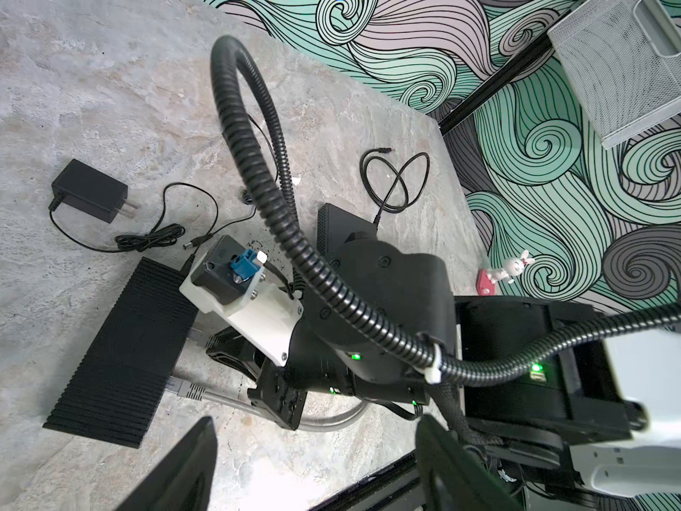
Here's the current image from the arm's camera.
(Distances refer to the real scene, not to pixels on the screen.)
What's the straight distance from point x=339, y=414 over to point x=489, y=325? 24.5 cm.
How far away does the power adapter located at x=90, y=190 sit from the point where this was shot? 25.2 cm.
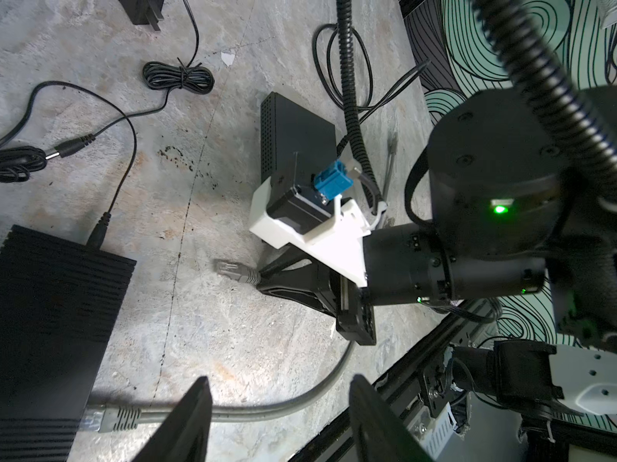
What's the straight distance from the green light located at x=499, y=209 over to point x=388, y=249? 7.7 cm.
How far away does point x=192, y=159 sit from the point where this was shot? 23.5 cm.
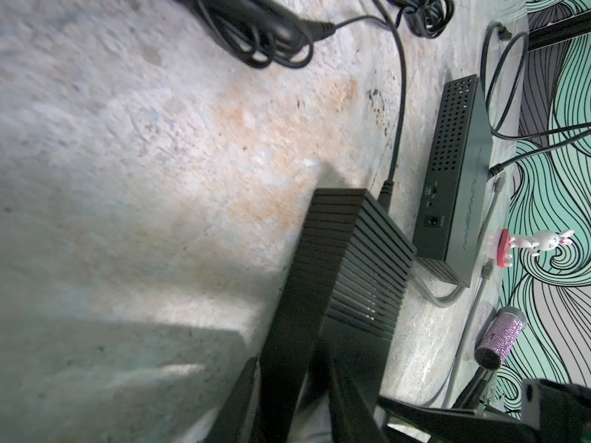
What's the straight distance from the switch located at x=360, y=260 over to point x=372, y=274? 1.3 cm.
How far away does the switch located at x=360, y=260 sit from the point where this was shot? 10.6 cm.
